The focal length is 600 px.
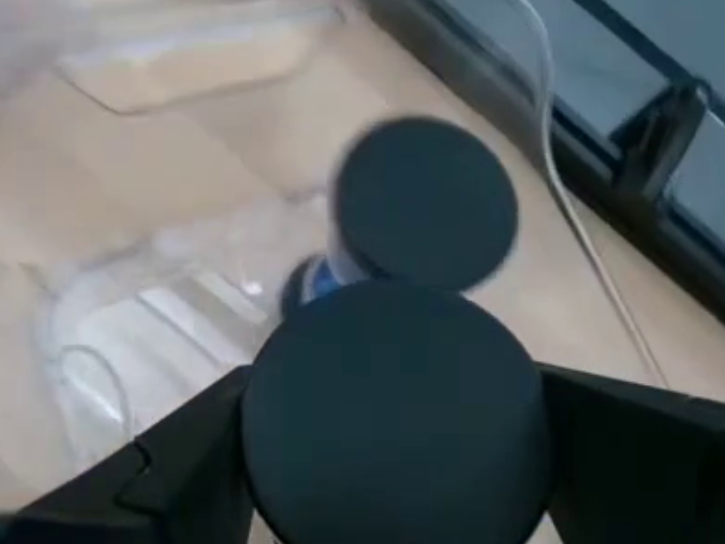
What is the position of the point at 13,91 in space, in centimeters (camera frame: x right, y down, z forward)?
(-13.7, -7.1, 23.0)

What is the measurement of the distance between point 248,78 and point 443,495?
0.730ft

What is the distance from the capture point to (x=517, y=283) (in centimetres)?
26.5

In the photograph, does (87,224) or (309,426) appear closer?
(309,426)

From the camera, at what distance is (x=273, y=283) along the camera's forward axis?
0.768 ft

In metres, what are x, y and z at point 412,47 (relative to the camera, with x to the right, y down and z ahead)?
(0.023, -0.106, 0.288)

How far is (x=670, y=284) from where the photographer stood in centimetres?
28.9

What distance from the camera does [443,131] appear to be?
0.494ft

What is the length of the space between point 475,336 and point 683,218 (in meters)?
0.231

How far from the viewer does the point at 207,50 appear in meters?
0.260

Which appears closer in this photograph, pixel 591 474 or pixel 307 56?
pixel 591 474

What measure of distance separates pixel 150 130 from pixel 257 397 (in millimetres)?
188

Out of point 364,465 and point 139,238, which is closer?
point 364,465

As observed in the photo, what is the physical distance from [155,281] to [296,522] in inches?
6.42

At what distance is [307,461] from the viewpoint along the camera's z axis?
0.080 m

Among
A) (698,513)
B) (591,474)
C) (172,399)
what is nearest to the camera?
(698,513)

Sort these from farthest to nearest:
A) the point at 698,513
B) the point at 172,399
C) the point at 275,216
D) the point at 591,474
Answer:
1. the point at 275,216
2. the point at 172,399
3. the point at 591,474
4. the point at 698,513

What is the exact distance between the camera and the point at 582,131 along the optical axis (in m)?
0.282

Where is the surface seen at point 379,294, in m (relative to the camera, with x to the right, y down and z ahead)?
(0.002, 0.003, 0.093)

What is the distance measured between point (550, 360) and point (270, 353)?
195 millimetres

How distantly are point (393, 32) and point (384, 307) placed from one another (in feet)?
0.755

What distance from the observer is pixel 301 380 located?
8.6 centimetres

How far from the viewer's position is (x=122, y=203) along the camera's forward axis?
0.228 metres
